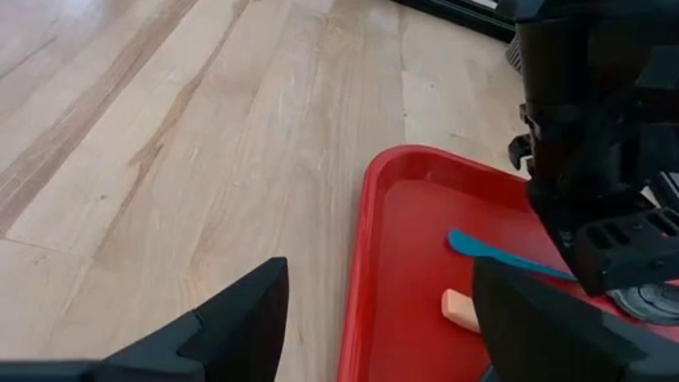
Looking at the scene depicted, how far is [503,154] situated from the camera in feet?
1.36

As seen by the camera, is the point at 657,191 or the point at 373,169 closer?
the point at 373,169

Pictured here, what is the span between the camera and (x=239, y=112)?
333mm

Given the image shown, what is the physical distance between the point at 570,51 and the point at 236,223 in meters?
0.21

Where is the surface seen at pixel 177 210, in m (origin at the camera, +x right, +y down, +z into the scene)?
(-0.097, 0.012, 0.255)

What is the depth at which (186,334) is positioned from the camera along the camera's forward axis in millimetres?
65

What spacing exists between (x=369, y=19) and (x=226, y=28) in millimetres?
195

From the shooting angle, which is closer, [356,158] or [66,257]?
[66,257]

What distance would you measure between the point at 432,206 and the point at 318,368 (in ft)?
0.52

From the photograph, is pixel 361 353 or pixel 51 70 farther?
pixel 51 70

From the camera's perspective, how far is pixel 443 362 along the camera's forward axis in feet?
0.79

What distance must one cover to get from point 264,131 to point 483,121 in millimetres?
238

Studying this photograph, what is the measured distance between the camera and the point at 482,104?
0.47 meters

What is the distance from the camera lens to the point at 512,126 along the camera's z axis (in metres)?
0.46

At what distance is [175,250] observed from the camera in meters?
0.24

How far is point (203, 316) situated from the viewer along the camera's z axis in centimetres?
7.1

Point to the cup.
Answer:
(661, 301)

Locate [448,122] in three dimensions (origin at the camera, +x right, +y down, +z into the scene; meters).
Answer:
(0.107, -0.067, 0.420)
